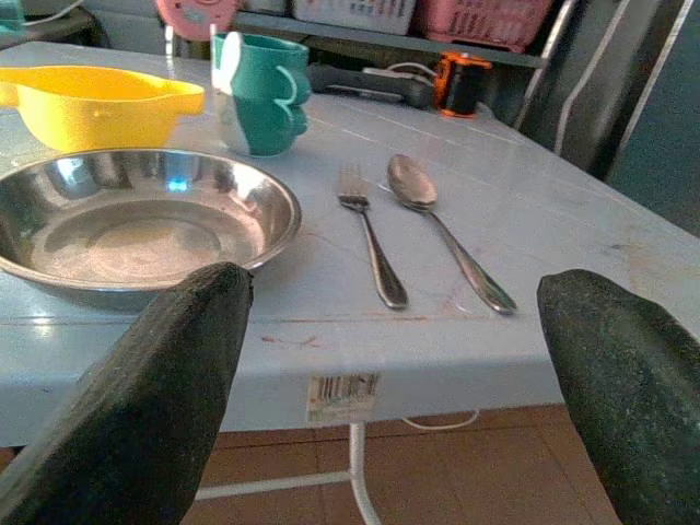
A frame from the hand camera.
In camera coordinates, the surface at (394, 127) has a depth of 60.4 centimeters.
In camera coordinates, the surface at (628, 389) has a depth of 7.0 centimeters.
In camera coordinates, the surface at (434, 499) has a depth of 90.5 centimeters.
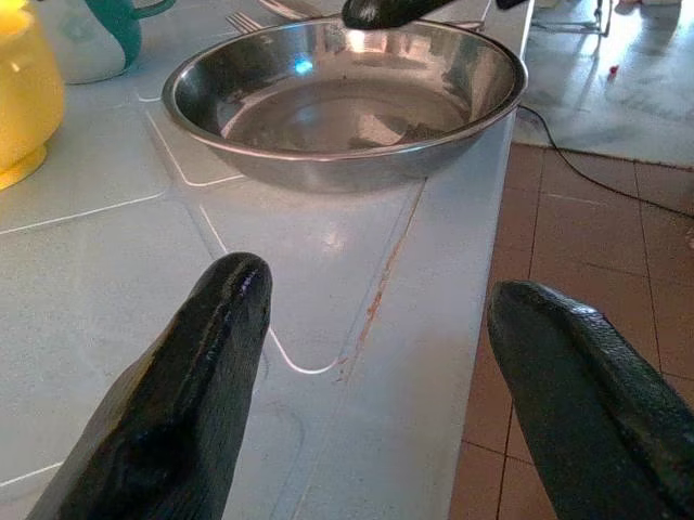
In camera coordinates, the surface at (425, 502) has a depth of 10.4 centimeters.
In camera coordinates, the surface at (419, 35) has a depth of 24.7 centimeters.
In camera coordinates, the surface at (419, 478) has a depth of 10.7 centimeters.
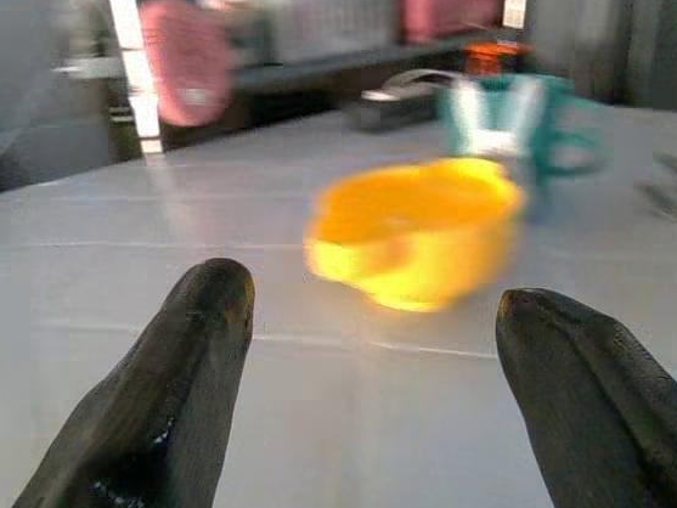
In camera coordinates, the surface at (4, 368) has a depth of 27.9 centimeters.
In camera coordinates, the surface at (156, 229) has a depth of 44.1 centimeters.
In camera coordinates, the surface at (372, 361) has a depth of 24.9 centimeters.
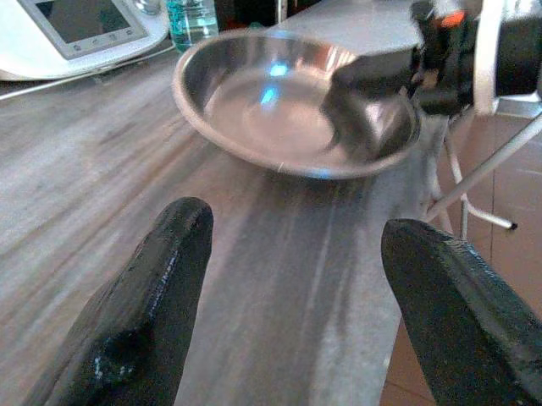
In camera coordinates, the surface at (458, 337) has a depth of 6.6 centimeters.
In camera coordinates, the surface at (270, 307) has a depth of 15.5 centimeters.
In camera coordinates, the surface at (83, 316) has a depth of 6.2 centimeters.
